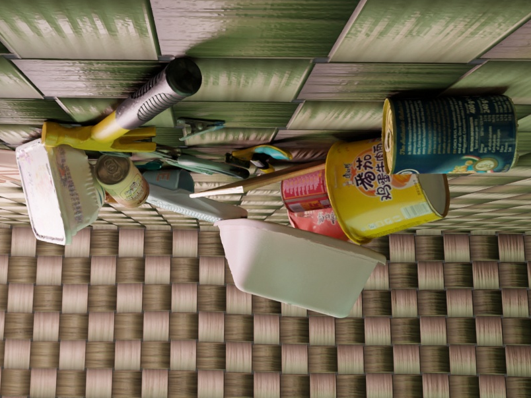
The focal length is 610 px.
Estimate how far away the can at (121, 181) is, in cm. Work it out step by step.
Edge pixels: (101, 156), (140, 205)
Real size across the line of sight ≈ 9.8 cm
Size in pixels = √((140 - 101)² + (205 - 156)²) = 63 px
Distance from the camera = focal length · real size / size in pixels = 610 · 9.8 / 63 = 94.9 cm
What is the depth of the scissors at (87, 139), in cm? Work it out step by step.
Edge pixels: (40, 137), (155, 143)
Real size across the line of sight ≈ 15.3 cm
Size in pixels = √((155 - 40)² + (143 - 137)²) = 115 px
Distance from the camera = focal length · real size / size in pixels = 610 · 15.3 / 115 = 81.2 cm
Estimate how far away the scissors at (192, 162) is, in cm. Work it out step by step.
Edge pixels: (135, 156), (246, 168)
Real size across the line of sight ≈ 16.2 cm
Size in pixels = √((246 - 135)² + (168 - 156)²) = 112 px
Distance from the camera = focal length · real size / size in pixels = 610 · 16.2 / 112 = 88.2 cm
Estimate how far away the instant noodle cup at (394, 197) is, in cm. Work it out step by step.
Edge pixels: (327, 192), (449, 192)
Real size across the line of sight ≈ 15.2 cm
Size in pixels = 449 - 327 = 122 px
Distance from the camera = focal length · real size / size in pixels = 610 · 15.2 / 122 = 76.0 cm
